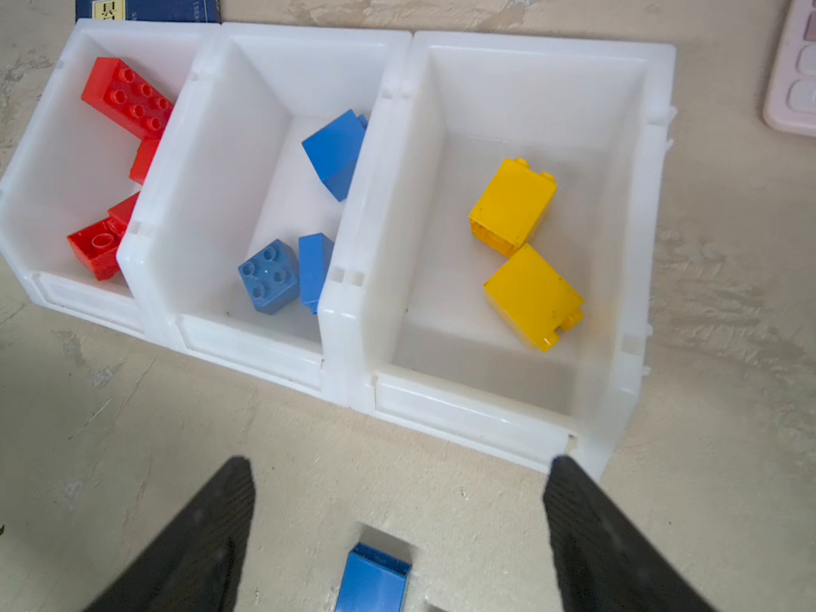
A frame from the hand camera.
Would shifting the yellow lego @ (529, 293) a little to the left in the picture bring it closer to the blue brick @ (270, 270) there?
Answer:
Yes
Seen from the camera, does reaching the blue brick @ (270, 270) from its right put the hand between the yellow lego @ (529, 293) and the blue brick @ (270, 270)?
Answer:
Yes
